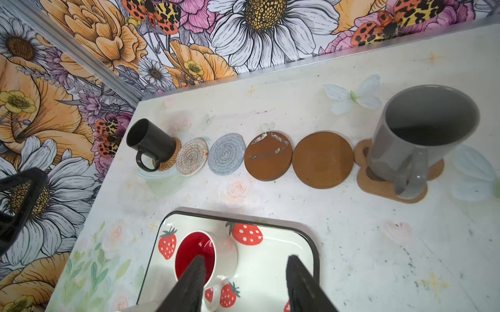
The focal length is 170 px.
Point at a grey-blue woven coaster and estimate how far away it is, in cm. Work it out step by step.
Pixel: (226, 153)
Opposite edges: (214, 173), (240, 135)
Apparent size = √((240 - 214)² + (173 - 135)²) = 46 px
True size ≈ 11.0 cm
Depth = focal length × true size / apparent size = 170 × 11.0 / 46 = 40.7 cm
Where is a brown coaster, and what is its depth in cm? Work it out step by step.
Pixel: (323, 156)
Opposite edges: (322, 131), (322, 188)
Apparent size = 188 - 131 = 57 px
True size ≈ 10.9 cm
Depth = focal length × true size / apparent size = 170 × 10.9 / 57 = 32.5 cm
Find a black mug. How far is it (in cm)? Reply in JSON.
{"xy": [148, 140], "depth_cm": 44.7}
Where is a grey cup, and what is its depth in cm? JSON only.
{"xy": [429, 118], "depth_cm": 23.1}
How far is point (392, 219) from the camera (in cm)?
27.1
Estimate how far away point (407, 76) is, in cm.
34.4
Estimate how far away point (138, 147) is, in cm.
44.6
